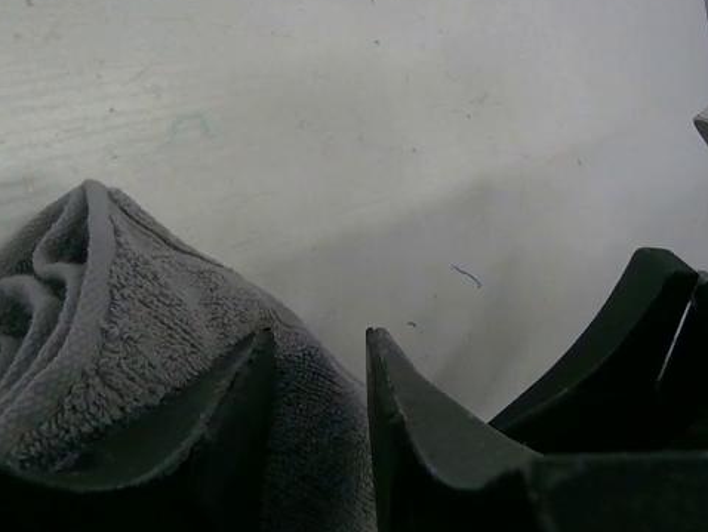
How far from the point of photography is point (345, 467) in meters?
0.141

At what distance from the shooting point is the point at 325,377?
0.468 ft

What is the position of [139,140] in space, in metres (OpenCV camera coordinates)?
(-0.065, -0.038, 0.172)

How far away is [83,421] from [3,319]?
4.8 centimetres

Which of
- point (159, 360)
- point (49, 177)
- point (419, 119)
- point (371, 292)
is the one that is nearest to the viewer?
point (159, 360)

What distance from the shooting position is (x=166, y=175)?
17.8 cm

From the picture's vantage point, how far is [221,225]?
7.50 inches

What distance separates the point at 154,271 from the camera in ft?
0.432

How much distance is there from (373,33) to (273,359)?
15.9 cm

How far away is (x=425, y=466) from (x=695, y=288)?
5.78 inches

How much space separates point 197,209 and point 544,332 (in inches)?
8.56

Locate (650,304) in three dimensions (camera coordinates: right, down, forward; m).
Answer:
(0.091, 0.012, 0.176)

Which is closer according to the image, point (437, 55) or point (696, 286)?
point (696, 286)

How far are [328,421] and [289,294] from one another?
75mm

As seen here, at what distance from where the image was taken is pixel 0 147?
147mm

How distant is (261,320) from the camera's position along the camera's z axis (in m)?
0.138

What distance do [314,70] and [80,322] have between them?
136 millimetres

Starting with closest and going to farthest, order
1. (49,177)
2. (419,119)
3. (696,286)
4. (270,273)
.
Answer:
(49,177), (696,286), (270,273), (419,119)

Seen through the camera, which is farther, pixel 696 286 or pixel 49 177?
pixel 696 286

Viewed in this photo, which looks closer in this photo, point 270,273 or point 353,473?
point 353,473

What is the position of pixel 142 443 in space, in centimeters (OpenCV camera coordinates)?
(-2.9, 2.5, 8.0)

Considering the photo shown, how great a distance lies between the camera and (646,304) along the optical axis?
17.8 centimetres

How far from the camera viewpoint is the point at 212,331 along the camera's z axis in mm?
129
